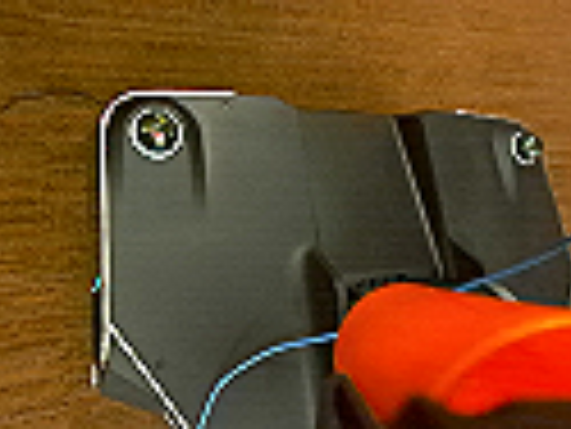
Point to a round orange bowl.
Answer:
(495, 353)

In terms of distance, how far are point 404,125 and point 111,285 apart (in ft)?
1.50

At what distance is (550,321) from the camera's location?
13.5cm

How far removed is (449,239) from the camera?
0.55m

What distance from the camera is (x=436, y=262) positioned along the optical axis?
55.8cm

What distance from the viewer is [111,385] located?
409 mm

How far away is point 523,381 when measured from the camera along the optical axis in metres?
0.18

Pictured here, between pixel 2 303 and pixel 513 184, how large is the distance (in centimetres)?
71.6

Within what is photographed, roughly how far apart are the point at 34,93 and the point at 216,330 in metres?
0.41

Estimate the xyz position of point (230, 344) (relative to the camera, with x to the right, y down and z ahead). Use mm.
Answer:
(-54, 128, 405)

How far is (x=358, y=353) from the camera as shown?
17.7 cm

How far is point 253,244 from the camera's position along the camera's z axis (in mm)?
444

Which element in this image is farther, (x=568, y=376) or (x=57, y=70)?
(x=57, y=70)

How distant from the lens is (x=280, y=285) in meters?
0.44

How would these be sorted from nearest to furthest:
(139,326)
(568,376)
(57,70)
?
(568,376) < (139,326) < (57,70)

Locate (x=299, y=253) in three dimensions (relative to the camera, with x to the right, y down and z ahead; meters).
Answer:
(0.015, 0.043, 0.456)

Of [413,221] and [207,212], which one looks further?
[413,221]

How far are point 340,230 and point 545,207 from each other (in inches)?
13.76
